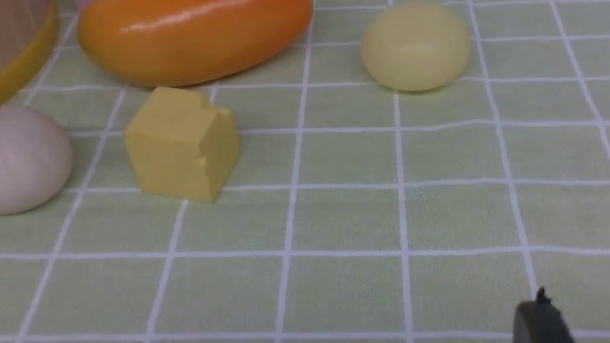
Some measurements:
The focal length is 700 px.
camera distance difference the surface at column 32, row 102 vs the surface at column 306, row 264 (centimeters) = 10.0
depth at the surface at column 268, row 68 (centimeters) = 39.3
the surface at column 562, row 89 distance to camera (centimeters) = 35.8
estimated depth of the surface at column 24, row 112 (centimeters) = 32.6
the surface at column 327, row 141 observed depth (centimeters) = 34.4
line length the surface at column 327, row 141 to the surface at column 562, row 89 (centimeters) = 12.5
